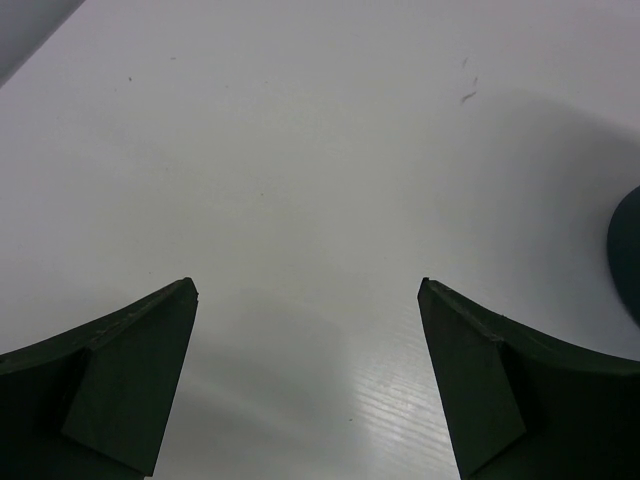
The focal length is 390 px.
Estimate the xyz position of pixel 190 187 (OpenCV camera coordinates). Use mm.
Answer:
(-98, -39, 287)

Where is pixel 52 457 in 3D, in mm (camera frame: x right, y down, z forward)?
(-51, 40, 72)

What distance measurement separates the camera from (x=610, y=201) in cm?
30.4

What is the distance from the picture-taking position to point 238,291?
260 millimetres

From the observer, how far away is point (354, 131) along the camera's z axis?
0.32 metres

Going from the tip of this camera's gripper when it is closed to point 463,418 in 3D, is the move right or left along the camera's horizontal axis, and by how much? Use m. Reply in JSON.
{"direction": "right", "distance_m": 0.045}

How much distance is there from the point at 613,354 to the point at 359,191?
20.4 centimetres

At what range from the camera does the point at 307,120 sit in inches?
12.48

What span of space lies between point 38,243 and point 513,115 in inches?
14.90

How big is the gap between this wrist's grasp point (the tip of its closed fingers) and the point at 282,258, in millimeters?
123

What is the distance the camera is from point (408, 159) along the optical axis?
0.31 m

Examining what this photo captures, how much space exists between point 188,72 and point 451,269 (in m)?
0.27

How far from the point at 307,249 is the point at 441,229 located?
99 millimetres

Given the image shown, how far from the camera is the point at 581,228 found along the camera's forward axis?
0.963ft

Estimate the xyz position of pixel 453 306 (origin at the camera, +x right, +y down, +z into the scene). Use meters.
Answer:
(0.037, 0.019, 0.113)

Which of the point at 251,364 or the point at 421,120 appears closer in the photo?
the point at 251,364

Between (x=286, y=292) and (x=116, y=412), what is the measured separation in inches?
6.71

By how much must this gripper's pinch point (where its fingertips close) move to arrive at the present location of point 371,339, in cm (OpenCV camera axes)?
(3.8, 4.5, 10.4)

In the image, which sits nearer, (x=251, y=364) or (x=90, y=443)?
(x=90, y=443)

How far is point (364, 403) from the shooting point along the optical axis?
23.8 centimetres

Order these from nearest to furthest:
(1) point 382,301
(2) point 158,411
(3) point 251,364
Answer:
(2) point 158,411
(3) point 251,364
(1) point 382,301

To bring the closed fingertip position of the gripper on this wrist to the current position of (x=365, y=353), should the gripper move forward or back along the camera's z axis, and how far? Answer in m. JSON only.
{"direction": "forward", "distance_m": 0.100}

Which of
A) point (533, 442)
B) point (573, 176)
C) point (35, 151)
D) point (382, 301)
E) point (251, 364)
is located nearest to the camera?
point (533, 442)

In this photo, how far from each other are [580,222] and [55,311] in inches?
14.74

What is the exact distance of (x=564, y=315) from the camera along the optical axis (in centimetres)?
26.7

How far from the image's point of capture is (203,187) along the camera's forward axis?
0.945 ft

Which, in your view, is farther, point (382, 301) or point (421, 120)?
point (421, 120)
